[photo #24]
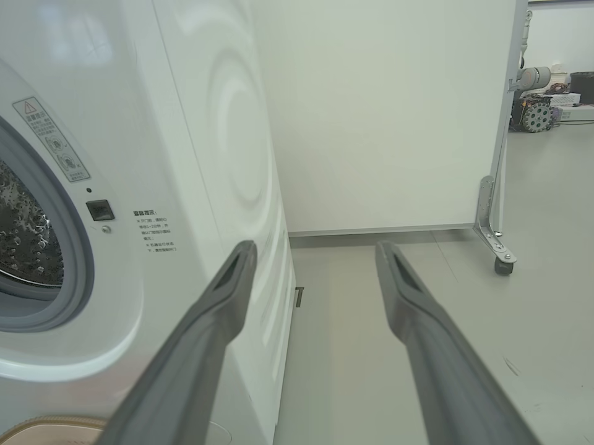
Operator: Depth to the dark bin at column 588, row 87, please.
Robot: 238.1 centimetres.
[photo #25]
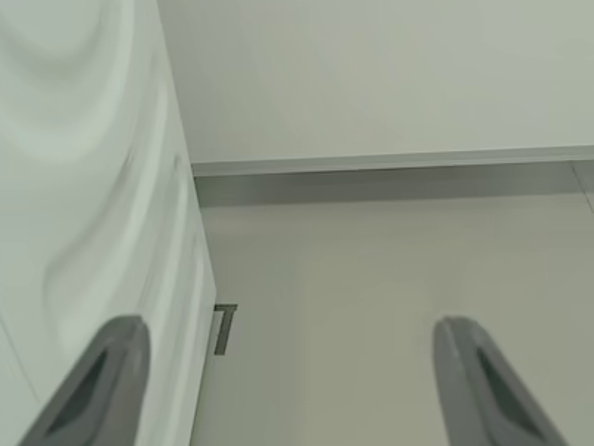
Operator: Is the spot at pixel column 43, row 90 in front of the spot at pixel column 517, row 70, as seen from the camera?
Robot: Yes.
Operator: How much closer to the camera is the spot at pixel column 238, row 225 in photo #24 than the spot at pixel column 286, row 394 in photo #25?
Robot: 29.4 centimetres.
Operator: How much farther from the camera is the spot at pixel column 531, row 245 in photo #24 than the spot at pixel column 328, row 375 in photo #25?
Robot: 19.4 centimetres.
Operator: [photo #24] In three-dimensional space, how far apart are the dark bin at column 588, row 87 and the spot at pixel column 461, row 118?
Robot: 264.0 centimetres.
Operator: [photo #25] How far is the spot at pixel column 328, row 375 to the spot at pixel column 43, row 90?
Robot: 43.7 centimetres.
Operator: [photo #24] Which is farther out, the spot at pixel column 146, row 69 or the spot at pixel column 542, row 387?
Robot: The spot at pixel column 542, row 387.
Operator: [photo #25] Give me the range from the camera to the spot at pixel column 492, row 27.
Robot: 82.9 centimetres.
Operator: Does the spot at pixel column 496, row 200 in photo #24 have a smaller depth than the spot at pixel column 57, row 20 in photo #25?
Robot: No.
